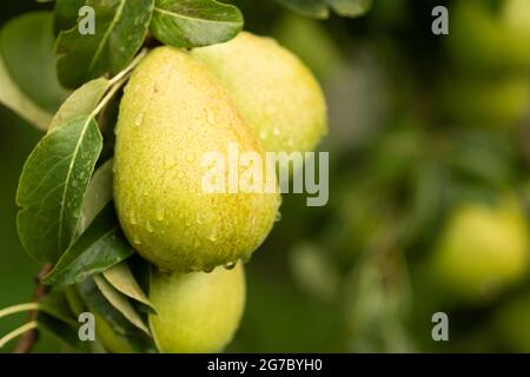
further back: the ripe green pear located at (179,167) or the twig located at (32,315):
the twig
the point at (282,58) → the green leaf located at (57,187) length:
12 centimetres
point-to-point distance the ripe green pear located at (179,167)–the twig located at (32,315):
13 centimetres
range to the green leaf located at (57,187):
62 centimetres
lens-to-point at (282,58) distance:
68 centimetres
